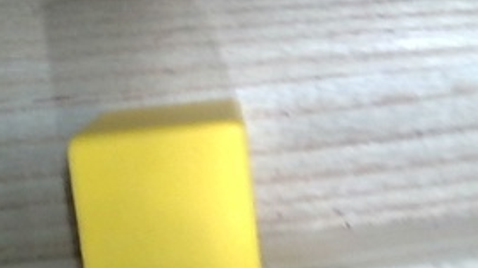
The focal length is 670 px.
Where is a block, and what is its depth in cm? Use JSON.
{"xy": [165, 201], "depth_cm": 19.3}
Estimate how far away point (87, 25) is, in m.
0.23
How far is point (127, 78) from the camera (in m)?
0.23
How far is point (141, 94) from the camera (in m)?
0.23
